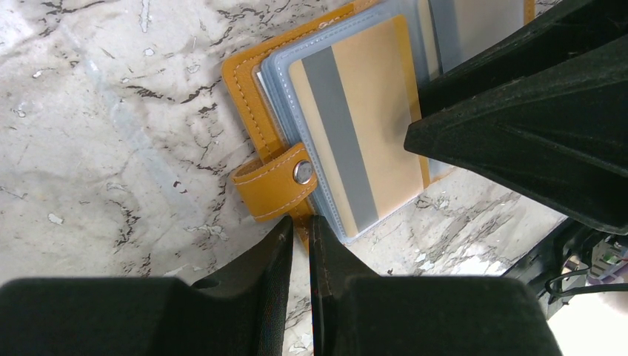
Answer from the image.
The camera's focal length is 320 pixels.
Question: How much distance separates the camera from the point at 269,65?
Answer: 11.1cm from the camera.

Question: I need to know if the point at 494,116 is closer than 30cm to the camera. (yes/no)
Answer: Yes

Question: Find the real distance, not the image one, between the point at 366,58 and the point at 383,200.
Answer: That's roughly 6.6cm.

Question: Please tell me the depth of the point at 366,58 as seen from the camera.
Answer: The depth is 12.5cm.

